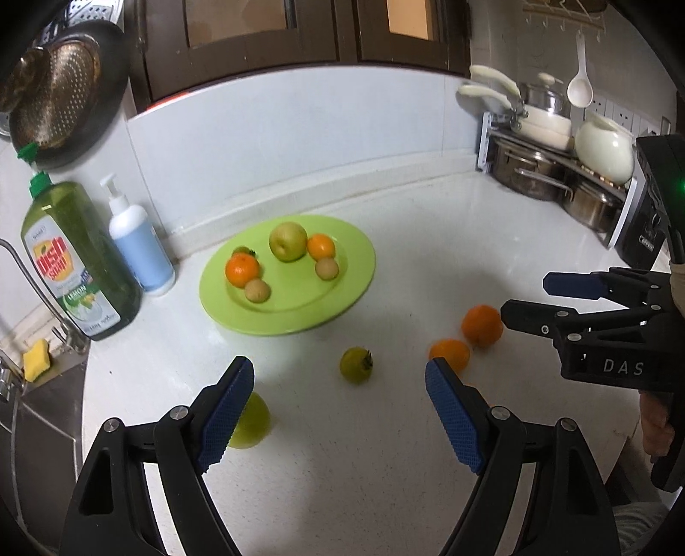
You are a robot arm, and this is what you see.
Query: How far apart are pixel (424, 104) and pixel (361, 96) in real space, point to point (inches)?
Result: I get 6.0 in.
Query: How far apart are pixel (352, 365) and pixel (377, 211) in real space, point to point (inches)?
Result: I get 11.8 in.
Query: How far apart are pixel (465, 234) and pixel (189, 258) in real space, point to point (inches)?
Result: I get 17.3 in.
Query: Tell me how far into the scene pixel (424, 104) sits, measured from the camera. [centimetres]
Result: Approximately 41.8 cm.
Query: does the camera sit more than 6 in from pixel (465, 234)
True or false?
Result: True.
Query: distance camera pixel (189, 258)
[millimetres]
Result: It's 377 mm away.
